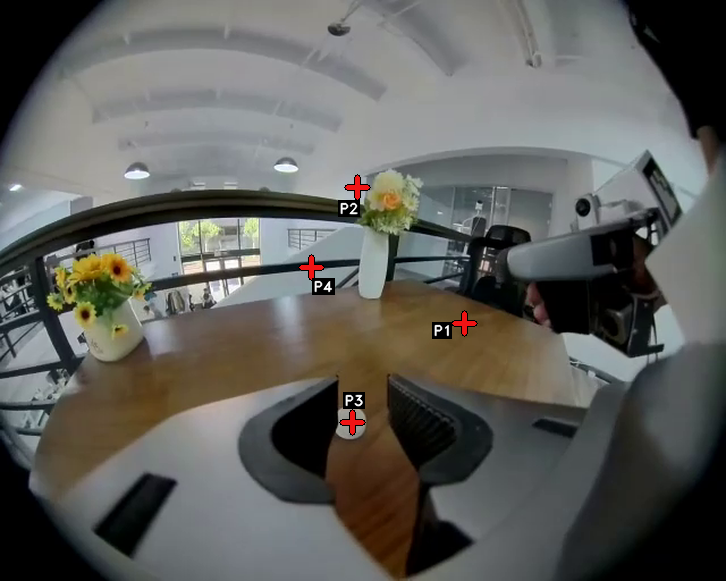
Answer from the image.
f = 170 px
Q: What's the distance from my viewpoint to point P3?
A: Close to 13.9 centimeters.
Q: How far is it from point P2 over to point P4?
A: Around 348.7 centimeters, point to point.
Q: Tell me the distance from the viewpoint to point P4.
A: It's roughly 62.1 centimeters from the lens.
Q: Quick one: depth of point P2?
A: It's 335.8 centimeters away.
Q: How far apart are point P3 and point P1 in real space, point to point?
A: The distance is about 34.4 centimeters.
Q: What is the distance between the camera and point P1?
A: 36.7 centimeters, roughly.
